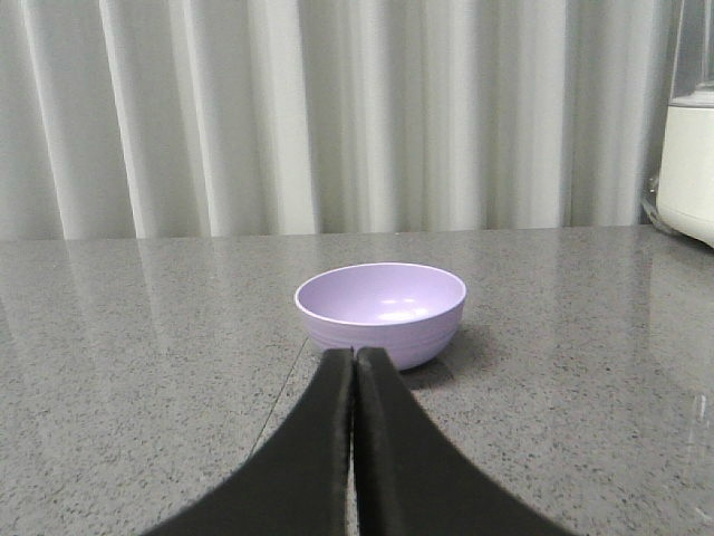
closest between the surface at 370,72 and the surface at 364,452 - The surface at 364,452
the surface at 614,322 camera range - 0.48 m
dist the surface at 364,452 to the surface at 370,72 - 0.74 m
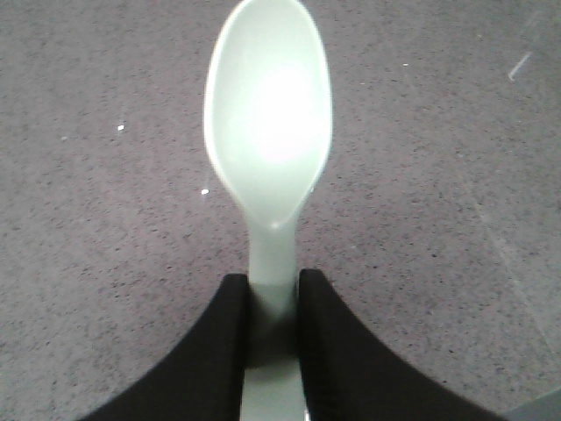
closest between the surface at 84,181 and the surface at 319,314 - The surface at 319,314
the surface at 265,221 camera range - 0.11 m
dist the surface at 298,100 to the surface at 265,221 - 0.03 m
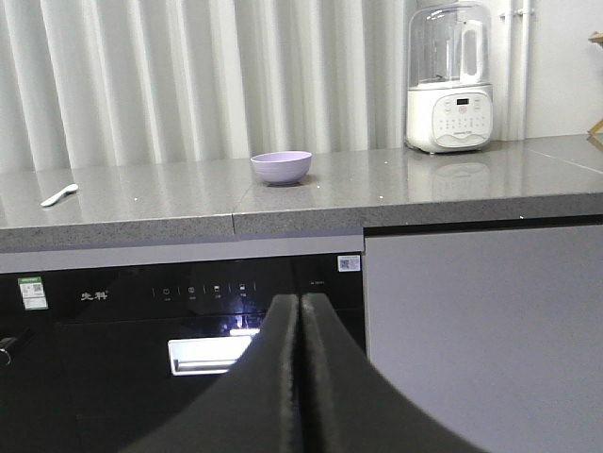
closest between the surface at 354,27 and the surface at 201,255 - The surface at 201,255
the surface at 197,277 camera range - 0.85 m
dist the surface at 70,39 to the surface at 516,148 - 1.28 m
